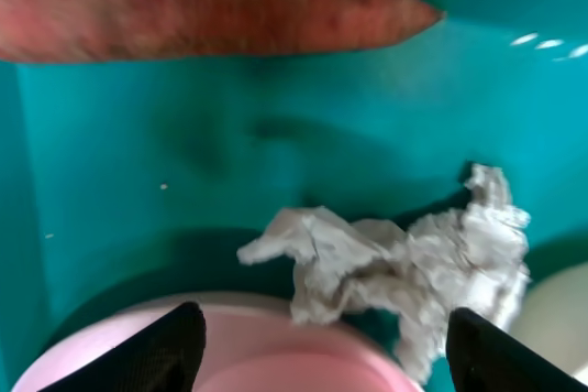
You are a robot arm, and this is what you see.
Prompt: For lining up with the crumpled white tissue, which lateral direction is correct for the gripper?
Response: Right.

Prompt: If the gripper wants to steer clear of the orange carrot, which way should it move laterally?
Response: Right.

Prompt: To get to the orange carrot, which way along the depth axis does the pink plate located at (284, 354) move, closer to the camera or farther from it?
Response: Closer.

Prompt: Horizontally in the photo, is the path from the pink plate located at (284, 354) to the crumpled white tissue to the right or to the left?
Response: Right.

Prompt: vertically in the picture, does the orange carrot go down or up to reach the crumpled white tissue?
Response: Down.

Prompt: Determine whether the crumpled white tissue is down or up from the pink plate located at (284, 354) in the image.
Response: Up.

